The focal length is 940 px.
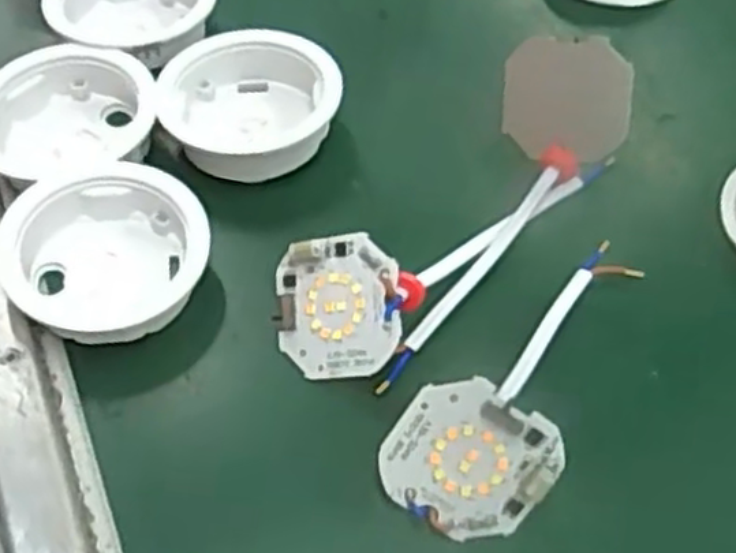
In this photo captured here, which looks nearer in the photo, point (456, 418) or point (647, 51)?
point (456, 418)

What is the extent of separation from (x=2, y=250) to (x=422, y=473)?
0.164m

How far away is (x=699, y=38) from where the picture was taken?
6.041 ft

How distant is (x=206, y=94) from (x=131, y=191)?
0.071m

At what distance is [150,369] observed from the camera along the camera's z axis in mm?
328

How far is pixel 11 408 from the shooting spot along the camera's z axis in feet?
0.990

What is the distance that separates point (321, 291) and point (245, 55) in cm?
12.8

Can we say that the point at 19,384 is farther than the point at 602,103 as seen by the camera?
No

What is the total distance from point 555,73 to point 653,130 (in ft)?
4.930

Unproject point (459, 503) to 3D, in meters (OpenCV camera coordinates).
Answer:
(0.028, 0.069, 0.284)

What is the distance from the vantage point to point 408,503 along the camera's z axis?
0.939ft

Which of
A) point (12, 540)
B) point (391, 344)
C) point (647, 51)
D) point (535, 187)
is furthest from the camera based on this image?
point (647, 51)

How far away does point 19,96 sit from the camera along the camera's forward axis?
38.6 cm

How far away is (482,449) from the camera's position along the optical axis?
0.280 metres

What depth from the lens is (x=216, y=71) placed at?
400 mm

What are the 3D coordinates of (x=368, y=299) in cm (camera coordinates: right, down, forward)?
(0.0, 0.8, 31.2)

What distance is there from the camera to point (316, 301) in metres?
0.322

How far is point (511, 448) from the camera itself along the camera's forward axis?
0.279 metres

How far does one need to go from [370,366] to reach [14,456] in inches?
4.62

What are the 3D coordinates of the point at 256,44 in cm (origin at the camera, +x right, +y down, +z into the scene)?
(-4.7, -9.5, 39.4)

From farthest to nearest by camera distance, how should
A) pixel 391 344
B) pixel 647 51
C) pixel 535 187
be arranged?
pixel 647 51 > pixel 535 187 > pixel 391 344

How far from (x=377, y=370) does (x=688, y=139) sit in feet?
5.819
